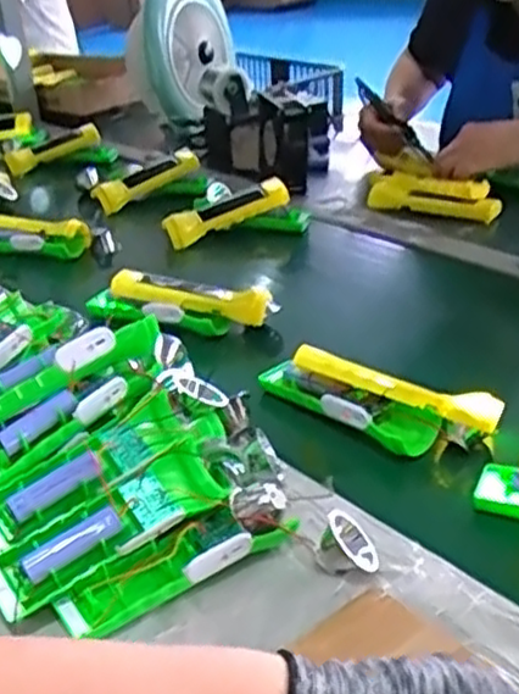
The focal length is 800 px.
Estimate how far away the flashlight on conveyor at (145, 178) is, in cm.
111.4
